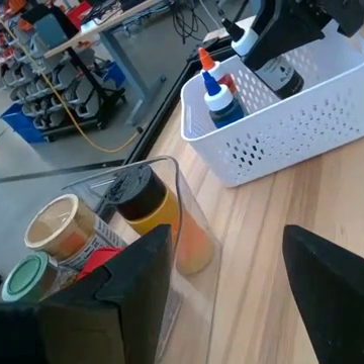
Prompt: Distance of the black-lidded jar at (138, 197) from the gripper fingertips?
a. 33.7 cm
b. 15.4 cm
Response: b

